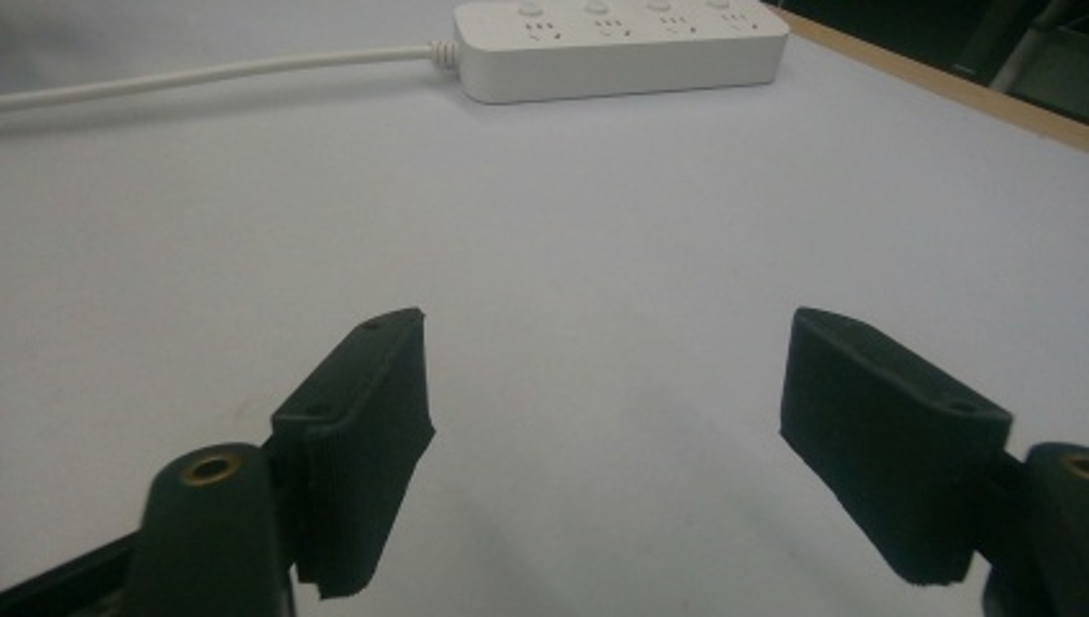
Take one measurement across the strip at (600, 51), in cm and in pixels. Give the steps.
Physical size ≈ 19.6 cm
Edges: (458, 51), (782, 51)
Size in pixels = 782 - 458 = 324 px
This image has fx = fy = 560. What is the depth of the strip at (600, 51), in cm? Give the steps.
Distance = focal length × physical size / size in pixels = 560 × 19.6 / 324 = 33.9 cm
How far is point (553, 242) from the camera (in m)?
0.24
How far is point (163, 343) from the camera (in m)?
0.19
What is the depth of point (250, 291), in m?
0.21
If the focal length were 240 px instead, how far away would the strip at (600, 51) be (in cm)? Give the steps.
Distance = focal length × physical size / size in pixels = 240 × 19.6 / 324 = 14.5 cm
